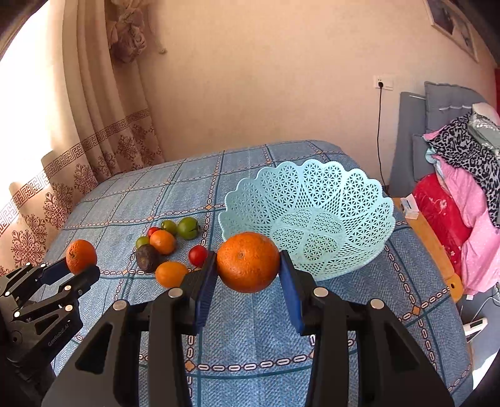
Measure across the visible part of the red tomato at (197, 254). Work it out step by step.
Real size ~ 2.9 cm
Edge pixels: (191, 265), (203, 246)
Size in the image = sqrt((203 - 191)**2 + (265 - 246)**2) = 22 px
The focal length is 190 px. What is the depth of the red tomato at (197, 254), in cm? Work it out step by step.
Depth = focal length * real size / size in the image = 190 * 2.9 / 22 = 25.0 cm
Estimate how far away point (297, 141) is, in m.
0.54
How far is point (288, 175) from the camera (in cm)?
31.0
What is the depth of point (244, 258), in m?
0.10
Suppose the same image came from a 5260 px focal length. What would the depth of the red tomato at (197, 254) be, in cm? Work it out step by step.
Depth = focal length * real size / size in the image = 5260 * 2.9 / 22 = 693.4 cm
